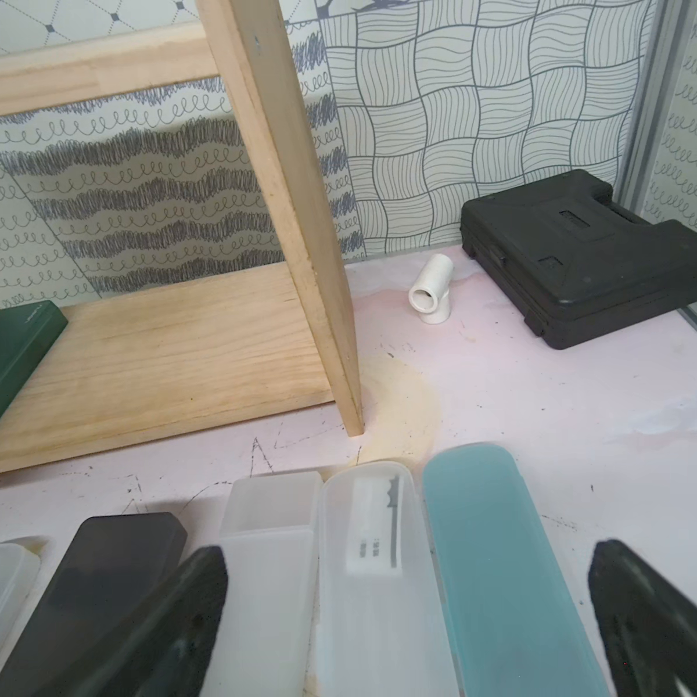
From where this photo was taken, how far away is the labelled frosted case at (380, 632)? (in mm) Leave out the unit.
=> 236
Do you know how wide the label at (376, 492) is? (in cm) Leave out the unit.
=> 3.7
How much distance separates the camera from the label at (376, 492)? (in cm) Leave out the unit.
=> 30.0
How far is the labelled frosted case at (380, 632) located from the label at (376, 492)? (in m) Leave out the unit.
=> 0.086
